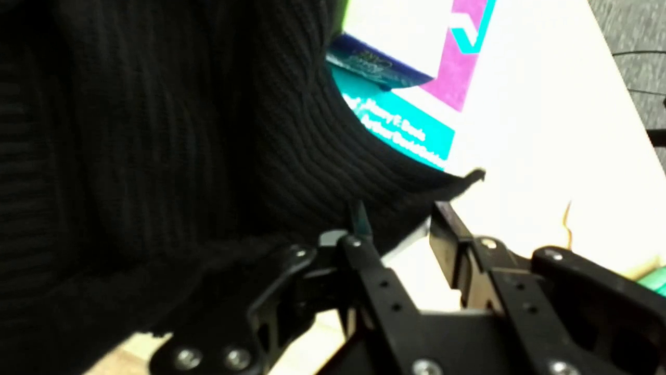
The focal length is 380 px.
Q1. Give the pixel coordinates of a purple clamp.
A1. This image doesn't seem to have a purple clamp in it.

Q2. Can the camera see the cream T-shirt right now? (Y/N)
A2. N.

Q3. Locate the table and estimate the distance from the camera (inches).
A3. 546,146, 13 in

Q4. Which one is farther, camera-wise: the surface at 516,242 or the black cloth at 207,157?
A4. The surface at 516,242, it's more distant.

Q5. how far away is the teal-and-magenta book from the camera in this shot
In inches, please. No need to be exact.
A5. Estimated at 9 in.

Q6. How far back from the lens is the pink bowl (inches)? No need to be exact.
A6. The camera can't see the pink bowl from here.

